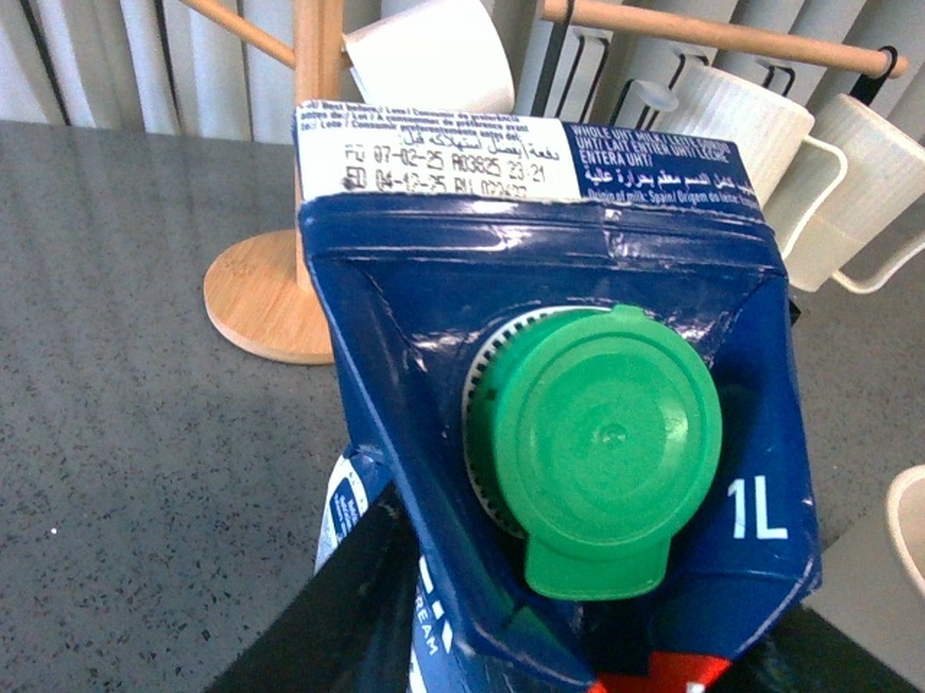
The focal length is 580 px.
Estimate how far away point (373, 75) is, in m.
0.25
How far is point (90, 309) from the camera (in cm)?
31.3
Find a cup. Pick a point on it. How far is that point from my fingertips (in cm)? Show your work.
Where the fingertips would meet: at (513, 476), depth ≈ 10.2 cm
Cup: at (817, 238), depth ≈ 33.8 cm
Ahead = object depth − fingertip depth = 33.8 − 10.2 = 23.6 cm
Right of the fingertips ≈ 20.1 cm
Down from the fingertips ≈ -9.0 cm
Straight-line distance = √(ahead² + right² + down²) = √(23.6² + 20.1² + (-9.0)²) = 32.3 cm
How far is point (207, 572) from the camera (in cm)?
21.8
